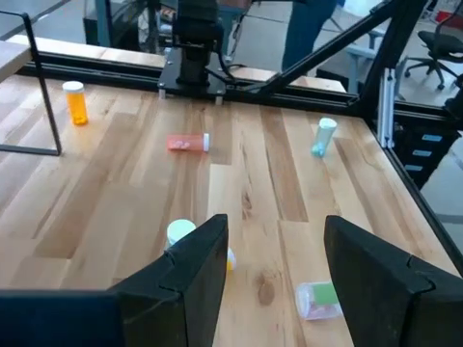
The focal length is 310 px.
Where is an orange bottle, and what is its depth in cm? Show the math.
Position in the image: (72, 87)
Edges: (72, 81), (78, 124)
Span in pixels = √((78 - 72)² + (124 - 81)²) = 43 px
Real span ≈ 6.5 cm
Distance from the camera = focal length · real span / span in pixels = 310 · 6.5 / 43 = 46.9 cm
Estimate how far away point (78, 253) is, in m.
0.322
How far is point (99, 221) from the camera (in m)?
0.357
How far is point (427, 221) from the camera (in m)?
0.456
